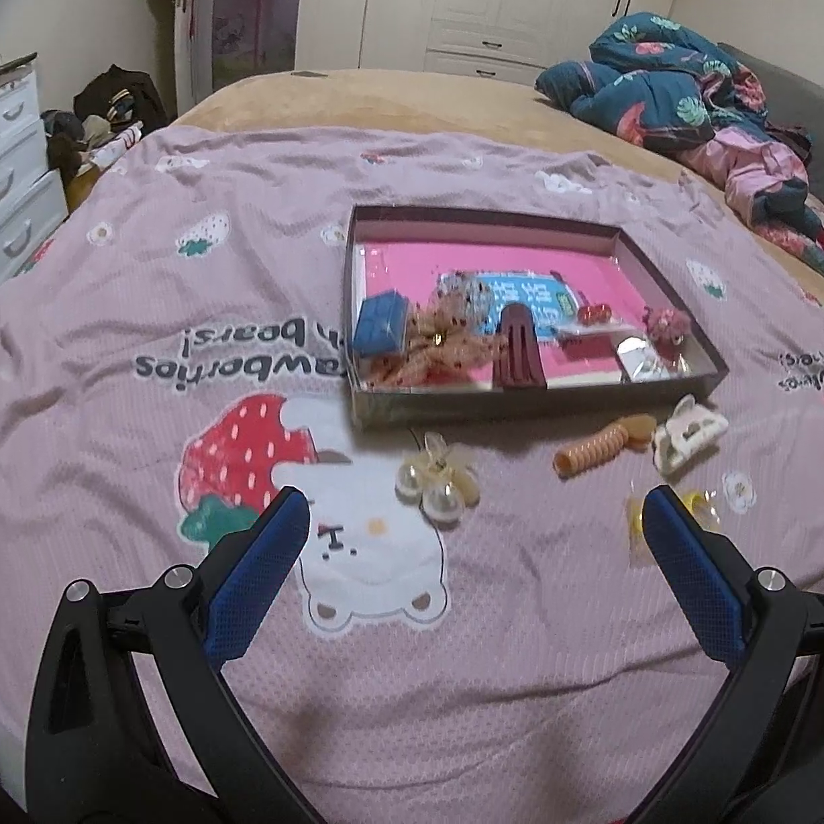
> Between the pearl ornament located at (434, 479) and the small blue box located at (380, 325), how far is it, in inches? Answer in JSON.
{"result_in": 4.2}
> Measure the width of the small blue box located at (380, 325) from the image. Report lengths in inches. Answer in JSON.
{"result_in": 1.3}
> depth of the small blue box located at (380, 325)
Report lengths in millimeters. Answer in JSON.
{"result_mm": 260}
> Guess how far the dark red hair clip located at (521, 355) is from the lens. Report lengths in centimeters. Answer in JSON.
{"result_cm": 29.1}
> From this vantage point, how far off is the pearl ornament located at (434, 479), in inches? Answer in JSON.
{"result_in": 8.5}
